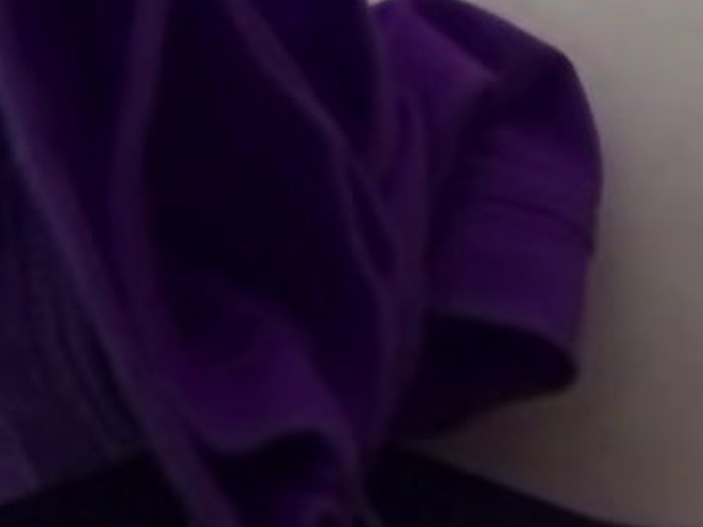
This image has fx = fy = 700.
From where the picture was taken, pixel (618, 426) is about 115 millimetres away.
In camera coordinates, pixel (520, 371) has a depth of 104 millimetres.
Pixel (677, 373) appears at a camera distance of 110 millimetres.
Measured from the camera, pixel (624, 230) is 116 millimetres away.
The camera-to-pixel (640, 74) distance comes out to 115 millimetres.
